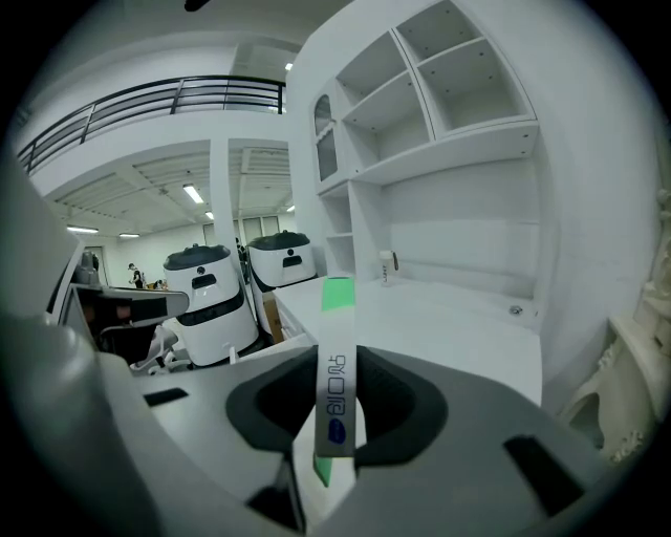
(1) in the picture how much farther away the point at x=260, y=274 is than the packet at x=337, y=394
Measure in centimeters.
Solution: 113.1 centimetres
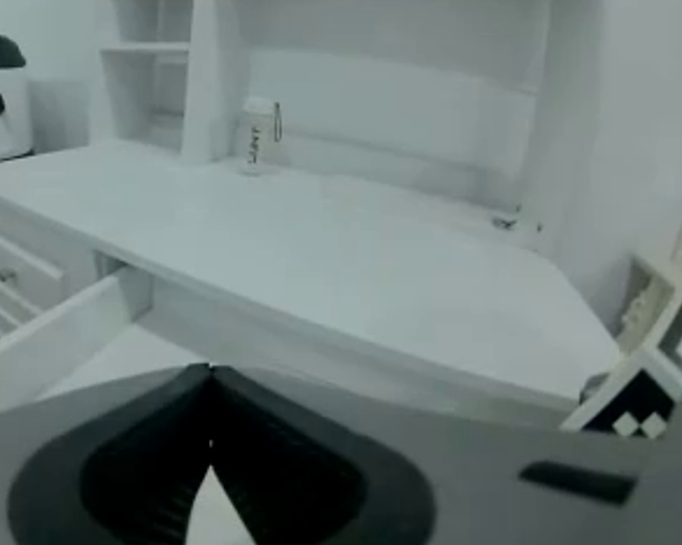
(2) in the picture how much farther away the point at x=271, y=173 is than the point at x=271, y=331
Measure in centimeters.
Solution: 32.3 centimetres
